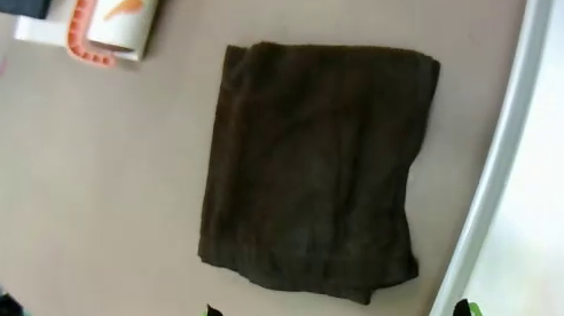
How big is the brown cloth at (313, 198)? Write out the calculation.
True size ≈ 16.4 cm
Opposite edges: (304, 289), (330, 46)
Apparent size = √((330 - 304)² + (289 - 46)²) = 244 px
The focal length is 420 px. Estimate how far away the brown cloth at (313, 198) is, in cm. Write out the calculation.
Distance from the camera = focal length · true size / apparent size = 420 · 16.4 / 244 = 28.2 cm
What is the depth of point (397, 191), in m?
0.258
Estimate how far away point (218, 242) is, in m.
0.297
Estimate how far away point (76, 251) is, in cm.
37.7
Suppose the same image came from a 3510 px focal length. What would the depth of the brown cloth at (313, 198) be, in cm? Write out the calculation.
Distance from the camera = focal length · true size / apparent size = 3510 · 16.4 / 244 = 235.9 cm
